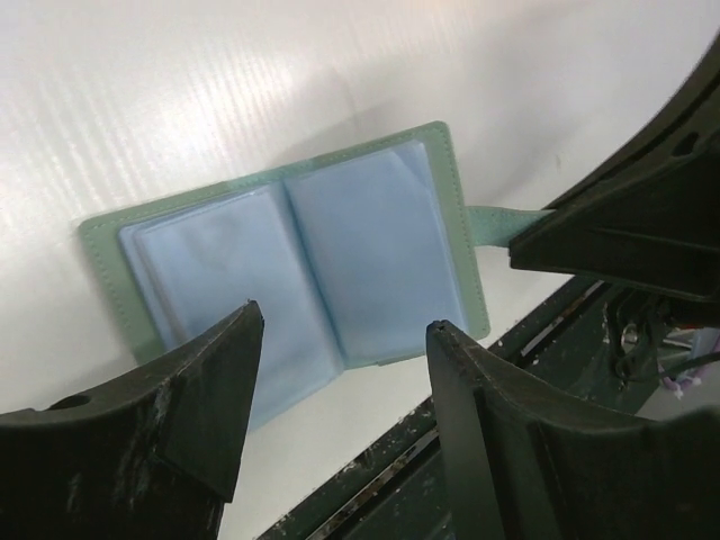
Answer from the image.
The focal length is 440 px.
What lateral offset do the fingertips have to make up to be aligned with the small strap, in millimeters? Just about 68 mm to the right.
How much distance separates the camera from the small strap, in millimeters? The camera is 201 mm from the small strap.
